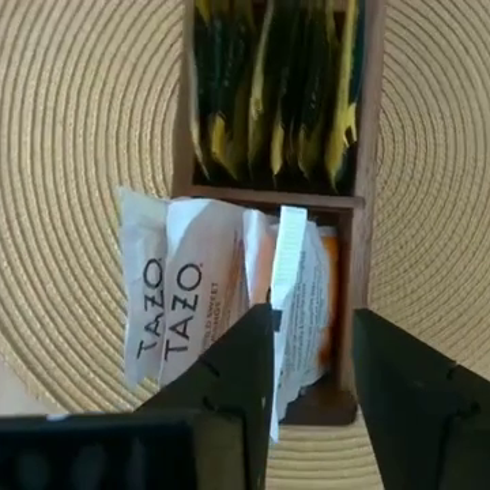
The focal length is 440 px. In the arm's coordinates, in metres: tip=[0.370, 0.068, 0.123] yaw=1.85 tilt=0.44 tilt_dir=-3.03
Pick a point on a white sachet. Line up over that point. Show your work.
White sachet: at (143, 208)
Where the gripper would land: (301, 316)
Offset right in the picture: about -0.052 m
Offset up in the picture: about 0.036 m
Picture right, in the arm's axes = (cos(yaw), sin(yaw)) = (cos(1.85), sin(1.85)) = (-0.276, 0.961)
Picture up, in the arm's axes = (-sin(yaw), cos(yaw)) = (-0.961, -0.276)
Move = offset right * picture right + offset up * picture up = -0.052 * (-0.276, 0.961) + 0.036 * (-0.961, -0.276) = (-0.020, -0.060) m
New position = tip + move = (0.370, 0.068) + (-0.020, -0.060) = (0.350, 0.008) m
Distance to move = sqrt((-0.020)^2 + (-0.060)^2) = 0.063 m
Lined up already (within 0.02 m)? 0.063 >= 0.02, so no
